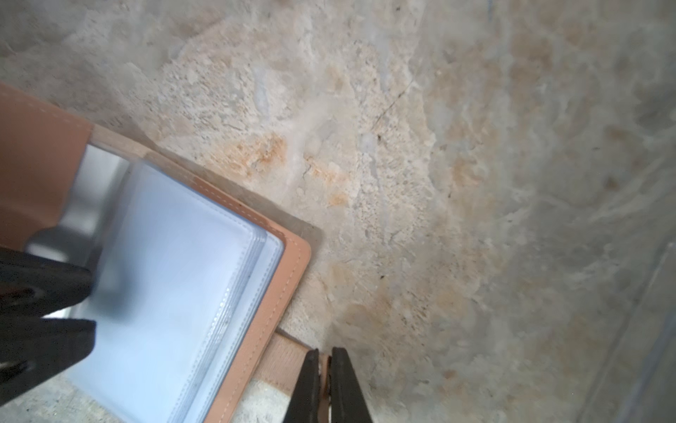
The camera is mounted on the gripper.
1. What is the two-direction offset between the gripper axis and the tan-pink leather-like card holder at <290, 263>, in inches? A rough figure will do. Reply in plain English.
1 in to the left and 1 in up to line up with the tan-pink leather-like card holder at <290, 263>.
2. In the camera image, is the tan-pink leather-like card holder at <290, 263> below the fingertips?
No.
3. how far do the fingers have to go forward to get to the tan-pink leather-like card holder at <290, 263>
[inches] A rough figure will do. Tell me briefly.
Around 1 in forward.
